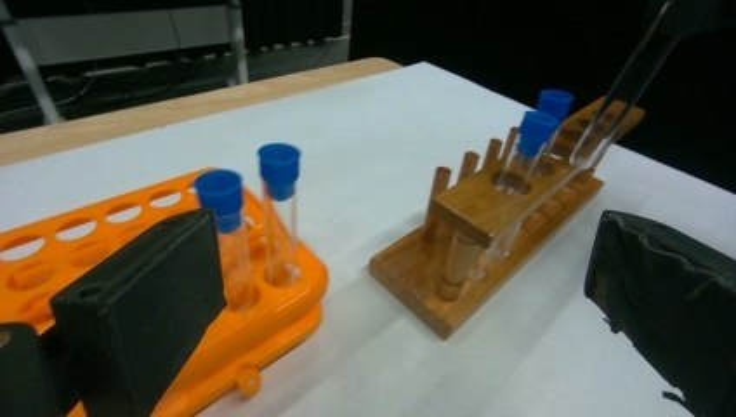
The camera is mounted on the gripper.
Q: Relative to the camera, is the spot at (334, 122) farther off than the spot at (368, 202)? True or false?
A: True
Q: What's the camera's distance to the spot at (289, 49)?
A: 240.6 cm
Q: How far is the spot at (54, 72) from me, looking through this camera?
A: 168.9 cm
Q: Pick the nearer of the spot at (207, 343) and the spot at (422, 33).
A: The spot at (207, 343)
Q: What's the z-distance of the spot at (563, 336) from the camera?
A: 23.4 cm
